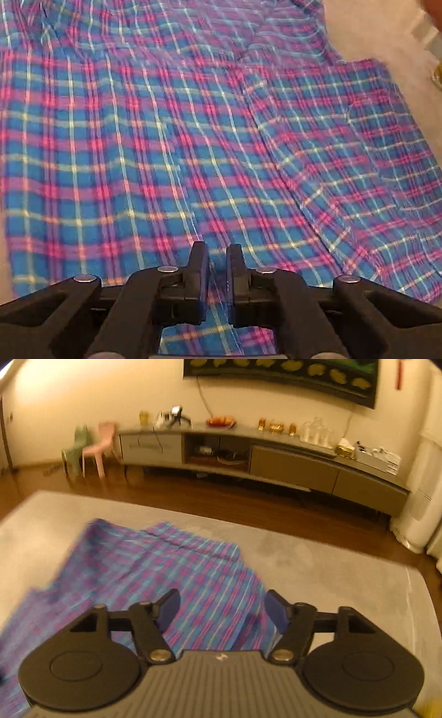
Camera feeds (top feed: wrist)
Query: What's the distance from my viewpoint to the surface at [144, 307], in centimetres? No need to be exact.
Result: It's roughly 8 centimetres from the lens.
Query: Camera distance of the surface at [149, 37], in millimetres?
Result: It's 323 millimetres away.
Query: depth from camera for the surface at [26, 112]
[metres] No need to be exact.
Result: Approximately 0.21 metres.
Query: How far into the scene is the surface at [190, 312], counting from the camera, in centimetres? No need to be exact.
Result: It's about 10 centimetres away.
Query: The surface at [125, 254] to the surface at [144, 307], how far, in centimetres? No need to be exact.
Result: Roughly 11 centimetres in a straight line.
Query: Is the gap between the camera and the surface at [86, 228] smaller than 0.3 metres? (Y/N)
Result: Y
